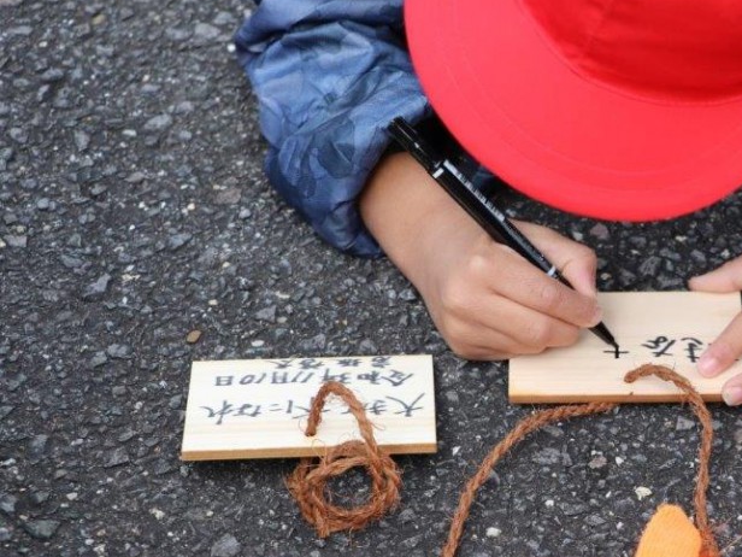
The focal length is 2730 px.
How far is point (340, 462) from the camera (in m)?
1.153
